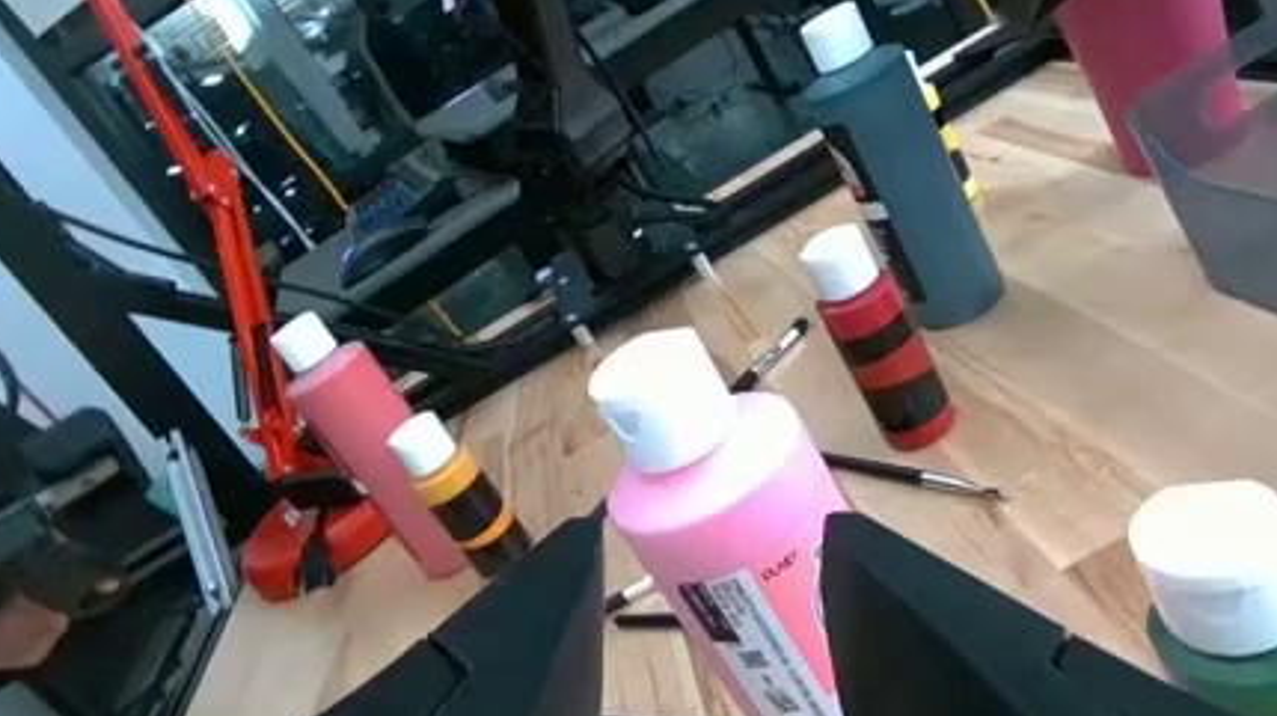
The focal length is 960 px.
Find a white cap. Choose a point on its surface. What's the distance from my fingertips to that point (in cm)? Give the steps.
Where the fingertips would meet: at (727, 548), depth: about 10.9 cm
White cap: at (1216, 536), depth: about 17.2 cm
Ahead = object depth - fingertip depth = 17.2 - 10.9 = 6.3 cm
Right of the fingertips: about 9.4 cm
Down from the fingertips: about 0.9 cm
Distance = sqrt(ahead^2 + right^2 + down^2) = sqrt(6.3^2 + 9.4^2 + 0.9^2) = 11.4 cm
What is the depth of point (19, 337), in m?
3.219
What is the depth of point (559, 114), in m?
0.685
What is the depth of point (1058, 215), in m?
0.528
